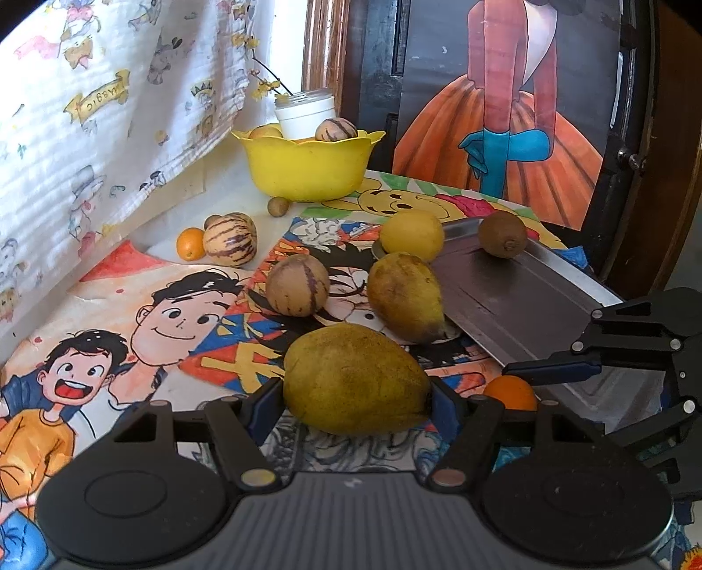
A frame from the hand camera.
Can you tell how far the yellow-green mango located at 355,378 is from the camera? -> 12.8 cm
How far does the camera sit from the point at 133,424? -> 7.5 cm
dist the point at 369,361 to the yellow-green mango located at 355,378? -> 0.9 cm
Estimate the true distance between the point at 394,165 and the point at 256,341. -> 69.8 cm
